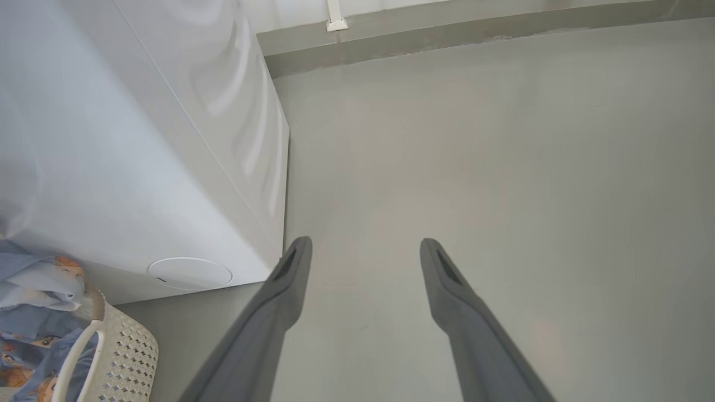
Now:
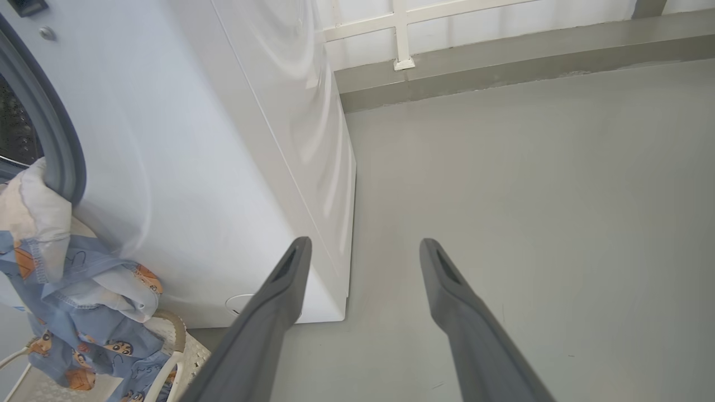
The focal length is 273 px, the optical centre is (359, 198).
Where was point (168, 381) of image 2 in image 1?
[90, 351]
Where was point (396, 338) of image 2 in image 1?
[328, 288]
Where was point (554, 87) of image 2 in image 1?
[478, 51]
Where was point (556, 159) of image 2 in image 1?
[475, 118]
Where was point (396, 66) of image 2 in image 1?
[329, 27]
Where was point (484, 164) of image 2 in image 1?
[412, 125]
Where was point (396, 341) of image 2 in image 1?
[328, 291]
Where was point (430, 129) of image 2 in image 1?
[363, 93]
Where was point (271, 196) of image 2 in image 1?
[168, 146]
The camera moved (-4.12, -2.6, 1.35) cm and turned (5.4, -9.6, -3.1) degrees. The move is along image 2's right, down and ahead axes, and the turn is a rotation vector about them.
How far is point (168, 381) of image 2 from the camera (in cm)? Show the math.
Match in image 1: (90, 351)
Lens distortion: too large to triangulate
Estimated depth: about 28.8 cm
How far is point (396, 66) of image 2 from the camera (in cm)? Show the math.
Match in image 1: (329, 27)
Lens distortion: small
Corrected for the turn = (329, 27) rotated by (-5.4, 9.6, 3.1) degrees = (383, 61)
Parallax in x = 383 - 396 = -13 px
Pixels from centre = 383 - 359 = 24 px
Depth = (focal length * move right - pixels from centre * move ahead) / parallax = (273 * (-4.12) - 24 * 1.35) / (-13) = (-1124.76 - 32.4) / (-13) = -1157.16 / (-13) = 89.0 cm
